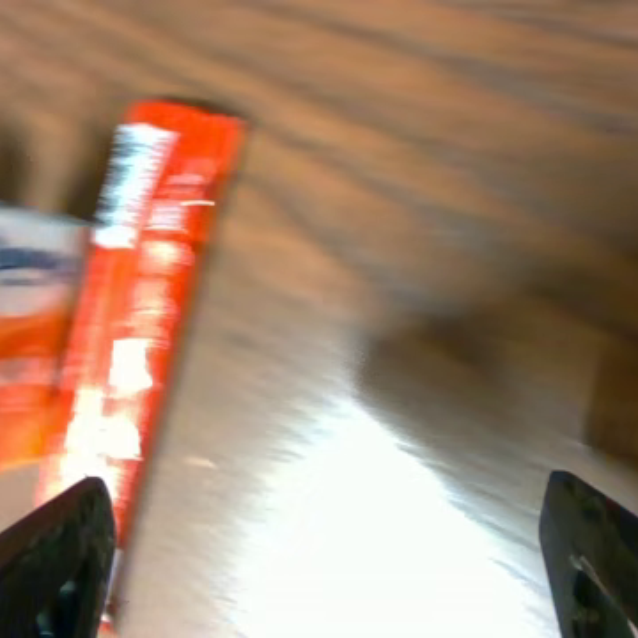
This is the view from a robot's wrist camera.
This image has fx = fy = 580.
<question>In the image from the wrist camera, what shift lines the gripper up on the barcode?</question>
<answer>0.047 metres to the left and 0.050 metres up in the gripper's frame.</answer>
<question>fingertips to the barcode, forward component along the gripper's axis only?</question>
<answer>About 0.085 metres, forward only.</answer>
